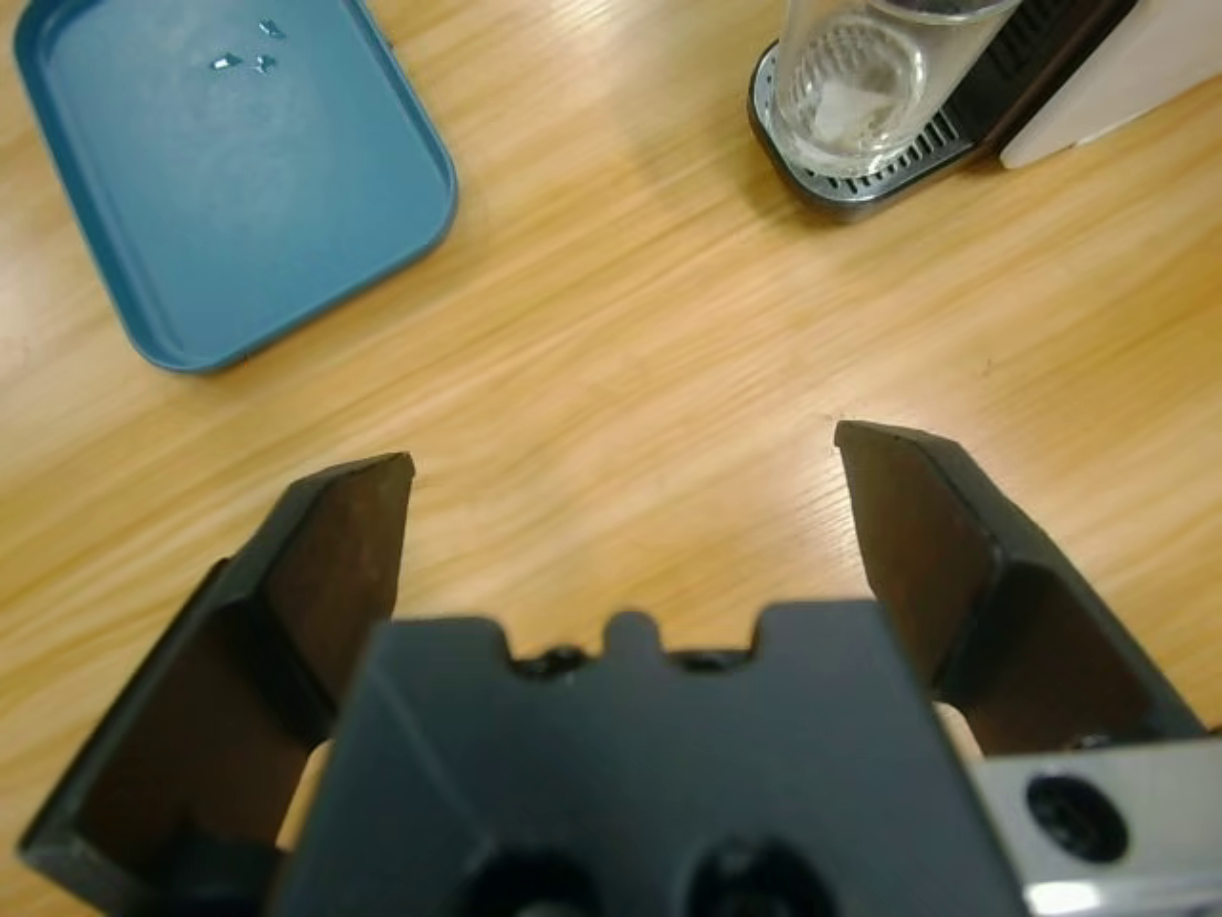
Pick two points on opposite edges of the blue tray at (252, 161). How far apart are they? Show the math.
Actual span ≈ 17.3 cm
Edges: (74, 206), (397, 67)
Span in the image = √((397 − 74)² + (206 − 67)²) = 352 px
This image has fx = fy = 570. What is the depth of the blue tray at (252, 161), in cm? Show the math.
Distance = focal length × actual span ÷ span in the image = 570 × 17.3 ÷ 352 = 28.0 cm
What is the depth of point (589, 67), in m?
0.271
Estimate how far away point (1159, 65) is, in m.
0.209
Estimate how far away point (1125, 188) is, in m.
0.258
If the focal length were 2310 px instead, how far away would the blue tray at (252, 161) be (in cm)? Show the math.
Distance = focal length × actual span ÷ span in the image = 2310 × 17.3 ÷ 352 = 113.5 cm
